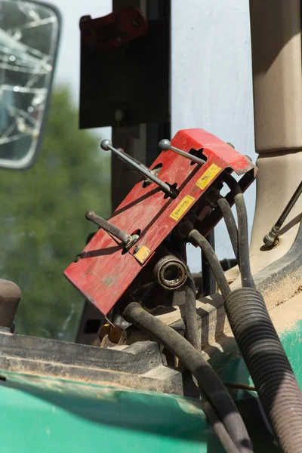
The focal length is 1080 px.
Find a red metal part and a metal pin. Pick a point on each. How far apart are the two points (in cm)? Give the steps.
Red metal part: at (151, 217), depth ≈ 199.8 cm
Metal pin: at (138, 167), depth ≈ 200.2 cm
Offset in the image plane ≈ 9.4 cm
Depth offset = 200.2 − 199.8 = 0.4 cm
Straight-line distance = √(offset in the image plane² + depth offset²) = √(9.4² + 0.4²) = 9.4 cm
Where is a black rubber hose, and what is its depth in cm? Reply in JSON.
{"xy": [241, 232], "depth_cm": 193.5}
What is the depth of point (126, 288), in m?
1.94
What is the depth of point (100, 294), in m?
1.98
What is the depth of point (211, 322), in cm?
196.9
